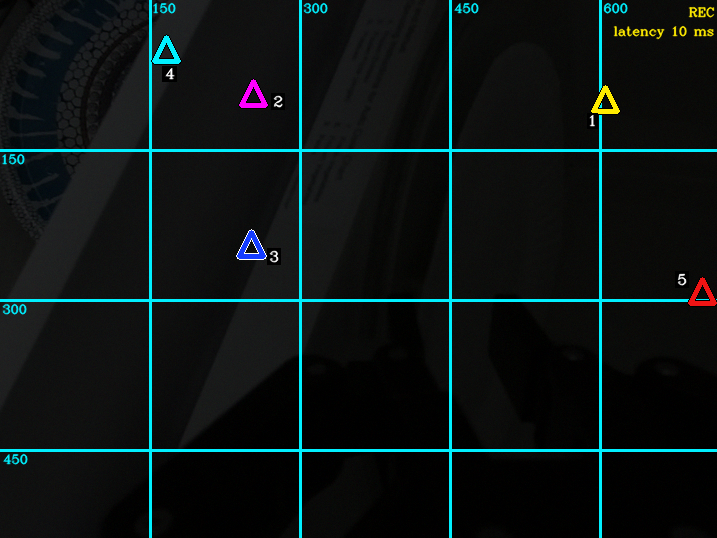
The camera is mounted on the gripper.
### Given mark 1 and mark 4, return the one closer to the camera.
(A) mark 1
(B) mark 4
(B)

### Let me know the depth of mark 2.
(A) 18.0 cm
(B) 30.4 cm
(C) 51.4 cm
(A)

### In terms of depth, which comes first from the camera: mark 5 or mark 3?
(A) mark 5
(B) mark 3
(B)

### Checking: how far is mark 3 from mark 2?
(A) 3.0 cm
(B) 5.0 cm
(B)

